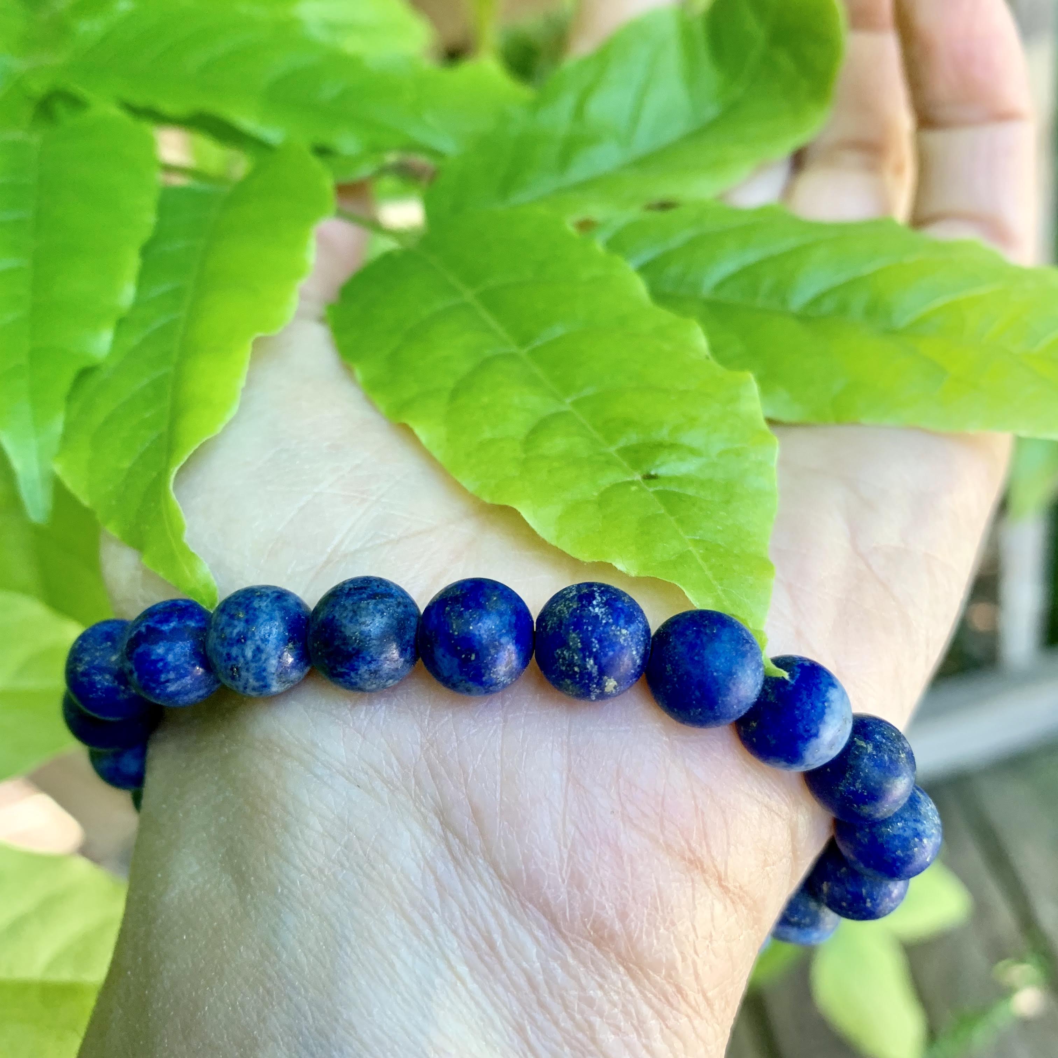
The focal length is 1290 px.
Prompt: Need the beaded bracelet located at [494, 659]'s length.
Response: The real-world length of the beaded bracelet located at [494, 659] comes to approximately 71 mm.

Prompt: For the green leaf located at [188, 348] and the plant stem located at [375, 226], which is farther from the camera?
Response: Looking at the green leaf located at [188, 348] and the plant stem located at [375, 226], the one further back is the plant stem.

